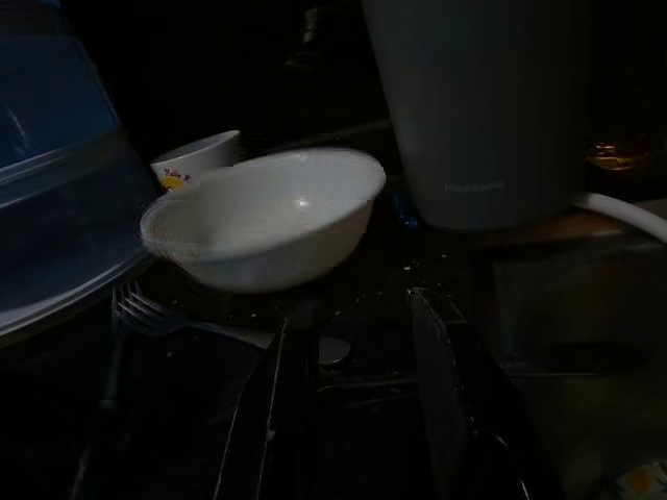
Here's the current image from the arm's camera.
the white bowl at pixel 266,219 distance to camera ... 0.33 metres
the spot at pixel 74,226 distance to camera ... 0.34 metres
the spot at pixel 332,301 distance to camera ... 0.24 metres
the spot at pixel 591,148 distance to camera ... 0.28 metres
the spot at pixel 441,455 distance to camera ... 0.08 metres
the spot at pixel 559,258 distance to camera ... 0.27 metres
